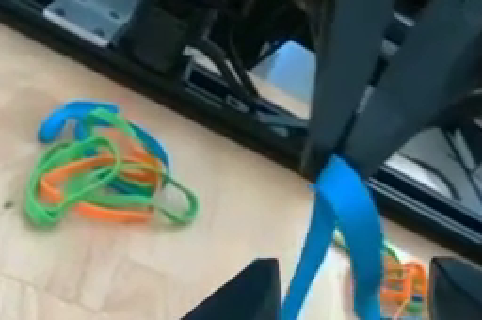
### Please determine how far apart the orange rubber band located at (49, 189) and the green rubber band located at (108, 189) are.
35 millimeters

